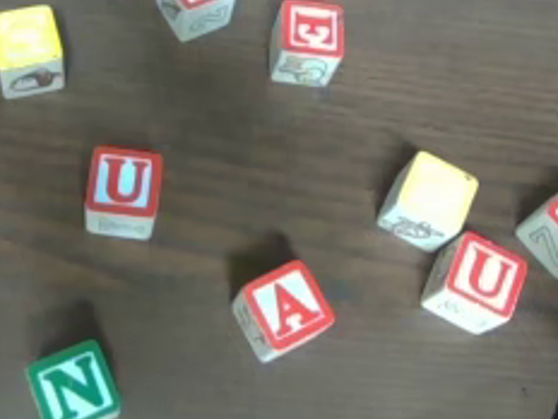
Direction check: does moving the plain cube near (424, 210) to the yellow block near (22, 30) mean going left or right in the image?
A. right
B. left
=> B. left
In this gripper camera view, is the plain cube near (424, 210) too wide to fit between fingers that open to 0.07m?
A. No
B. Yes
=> A. No
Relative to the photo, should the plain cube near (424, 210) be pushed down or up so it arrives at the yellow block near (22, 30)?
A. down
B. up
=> B. up
